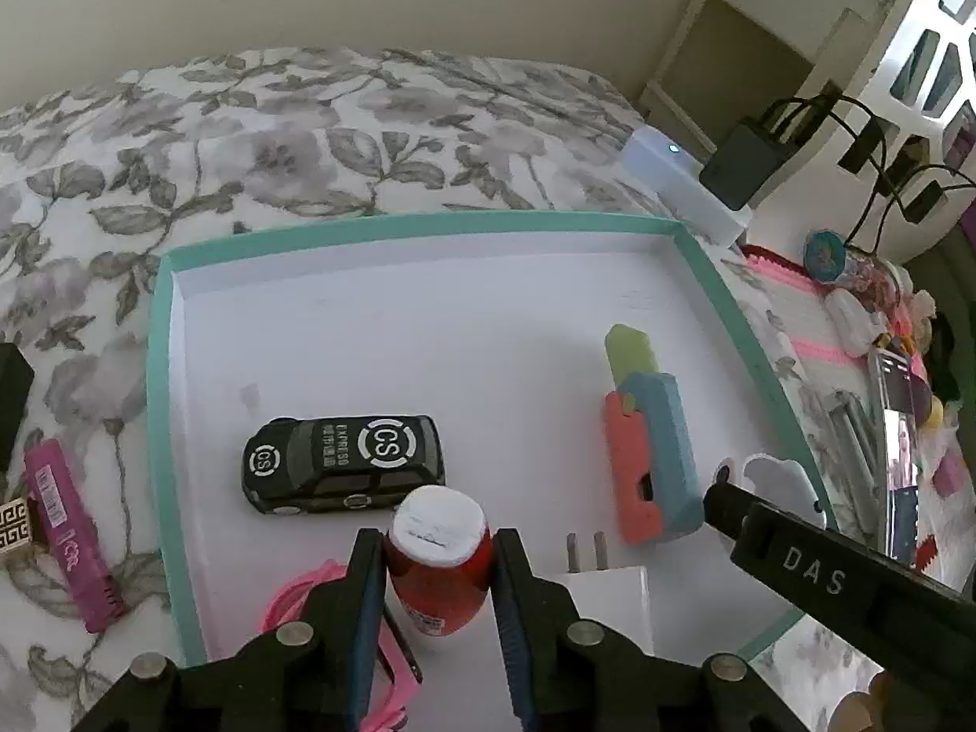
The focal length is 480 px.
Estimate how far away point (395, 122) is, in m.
0.29
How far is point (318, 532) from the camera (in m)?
0.17
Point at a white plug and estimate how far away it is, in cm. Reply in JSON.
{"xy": [606, 584], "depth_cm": 15.4}
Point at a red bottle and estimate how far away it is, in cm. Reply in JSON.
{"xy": [436, 564], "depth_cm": 10.2}
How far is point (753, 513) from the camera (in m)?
0.11
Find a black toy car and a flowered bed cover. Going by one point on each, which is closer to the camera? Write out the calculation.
Black toy car: pixel (345, 462), depth ~ 15.4 cm
Flowered bed cover: pixel (277, 116), depth ~ 27.5 cm
Depths: 15.4 < 27.5
Closer: black toy car
